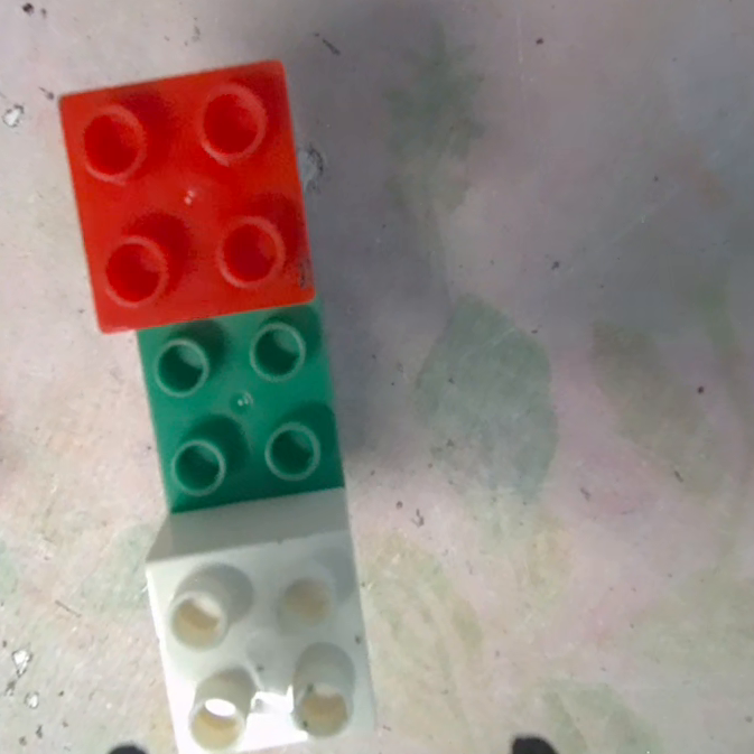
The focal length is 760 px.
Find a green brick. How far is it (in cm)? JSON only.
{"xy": [236, 377], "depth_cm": 12.7}
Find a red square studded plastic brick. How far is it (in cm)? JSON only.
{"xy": [184, 166], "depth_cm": 10.5}
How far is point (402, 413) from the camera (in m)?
0.17
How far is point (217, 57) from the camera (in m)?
0.16
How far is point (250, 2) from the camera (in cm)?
15.9
